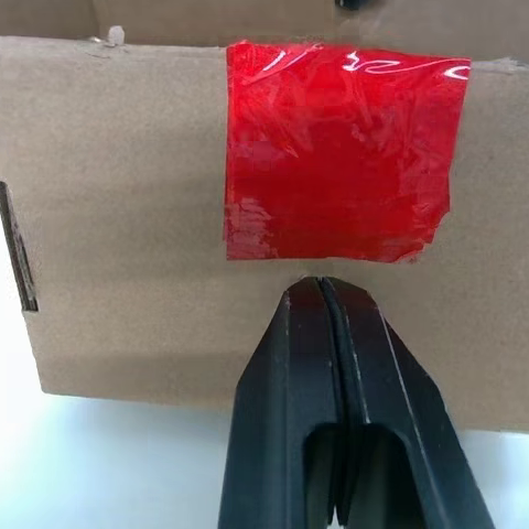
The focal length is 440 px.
i wonder if the red tape is wider than 10 centimeters
Answer: no
